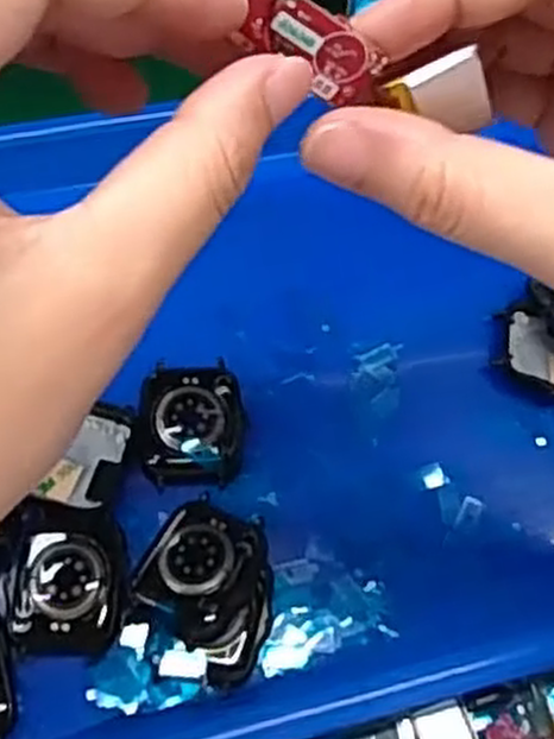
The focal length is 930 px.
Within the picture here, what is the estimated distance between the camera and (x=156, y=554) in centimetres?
32.1

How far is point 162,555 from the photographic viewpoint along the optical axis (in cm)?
31.8

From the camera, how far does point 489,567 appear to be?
347 millimetres

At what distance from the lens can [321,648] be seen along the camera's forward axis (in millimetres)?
327

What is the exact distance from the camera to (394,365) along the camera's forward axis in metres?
0.37

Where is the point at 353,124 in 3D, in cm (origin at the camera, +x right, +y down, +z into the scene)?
(1.4, -4.5, 16.4)

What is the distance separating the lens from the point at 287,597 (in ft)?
1.09

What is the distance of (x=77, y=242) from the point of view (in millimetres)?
136

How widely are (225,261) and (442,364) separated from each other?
0.313ft

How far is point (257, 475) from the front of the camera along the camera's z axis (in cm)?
34.7

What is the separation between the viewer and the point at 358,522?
13.66 inches

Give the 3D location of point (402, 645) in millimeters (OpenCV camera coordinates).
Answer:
(43, 93, 332)

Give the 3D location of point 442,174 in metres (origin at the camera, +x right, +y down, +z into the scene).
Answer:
(0.030, -0.035, 0.163)
